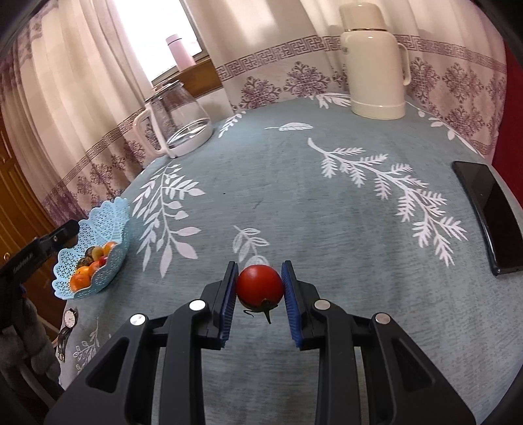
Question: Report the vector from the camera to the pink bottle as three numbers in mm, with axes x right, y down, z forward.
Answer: [-268, -553, 516]

